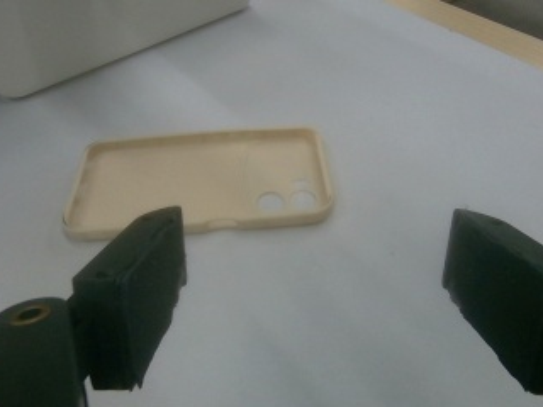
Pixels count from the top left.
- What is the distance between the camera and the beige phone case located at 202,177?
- It's 255 millimetres away.
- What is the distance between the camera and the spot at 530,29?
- It's 1687 millimetres away.
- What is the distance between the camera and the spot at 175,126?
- It's 287 millimetres away.
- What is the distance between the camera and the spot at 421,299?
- It's 198 millimetres away.
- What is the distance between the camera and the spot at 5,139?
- It's 281 millimetres away.
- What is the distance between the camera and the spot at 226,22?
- It's 383 millimetres away.
